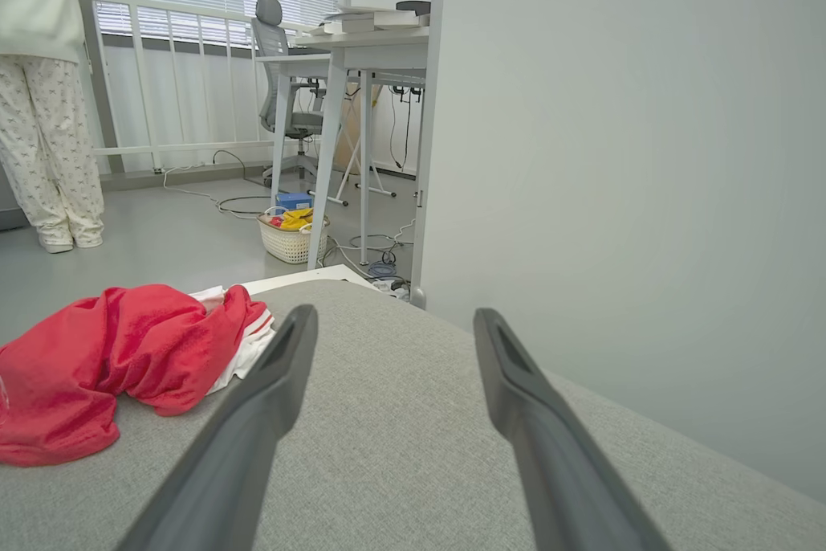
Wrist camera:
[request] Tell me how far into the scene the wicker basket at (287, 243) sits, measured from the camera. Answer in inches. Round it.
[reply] approx. 61 inches
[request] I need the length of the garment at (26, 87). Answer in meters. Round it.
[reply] approx. 0.68 meters
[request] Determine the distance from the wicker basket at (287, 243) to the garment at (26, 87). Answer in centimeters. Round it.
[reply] approx. 107 centimeters
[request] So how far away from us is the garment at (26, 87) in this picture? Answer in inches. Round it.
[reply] approx. 53 inches
